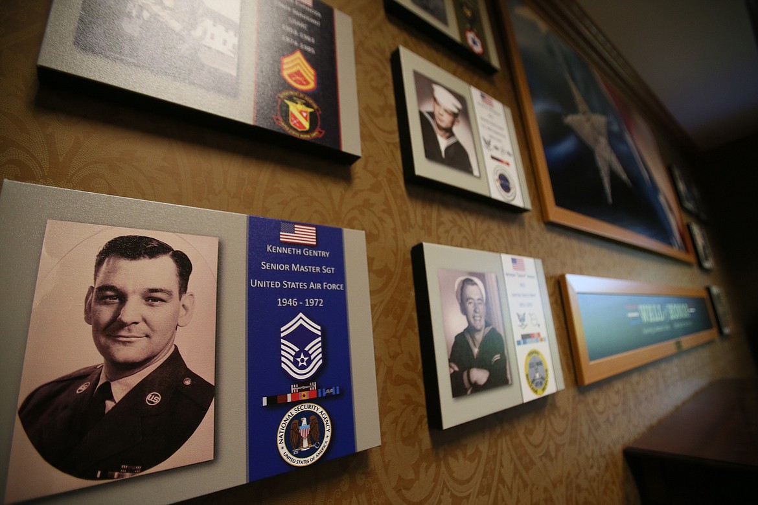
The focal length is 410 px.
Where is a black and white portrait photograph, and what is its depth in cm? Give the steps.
Location: (118, 357)
Edge pixels: (84, 486), (146, 232)
Span in pixels = √((146 − 84)² + (486 − 232)²) = 261 px
Real span ≈ 17.7 cm
Depth = focal length × real span ÷ span in pixels = 410 × 17.7 ÷ 261 = 27.8 cm
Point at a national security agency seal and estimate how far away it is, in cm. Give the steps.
Location: (304, 434)
Edge pixels: (292, 465), (316, 404)
Span in pixels = √((316 − 292)² + (465 − 404)²) = 66 px
Real span ≈ 5.2 cm
Depth = focal length × real span ÷ span in pixels = 410 × 5.2 ÷ 66 = 32.3 cm
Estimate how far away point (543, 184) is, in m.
0.704
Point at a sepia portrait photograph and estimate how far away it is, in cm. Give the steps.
Location: (473, 331)
Edge pixels: (464, 272), (481, 390)
Span in pixels = √((481 − 464)² + (390 − 272)²) = 119 px
Real span ≈ 14.0 cm
Depth = focal length × real span ÷ span in pixels = 410 × 14.0 ÷ 119 = 48.2 cm
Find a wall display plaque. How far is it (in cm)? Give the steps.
Location: (482, 332)
Edge pixels: (467, 249), (497, 411)
Span in pixels = √((497 − 467)² + (411 − 249)²) = 165 px
Real span ≈ 19.8 cm
Depth = focal length × real span ÷ span in pixels = 410 × 19.8 ÷ 165 = 49.2 cm
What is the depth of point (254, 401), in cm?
31.4
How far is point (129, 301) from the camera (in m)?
0.285
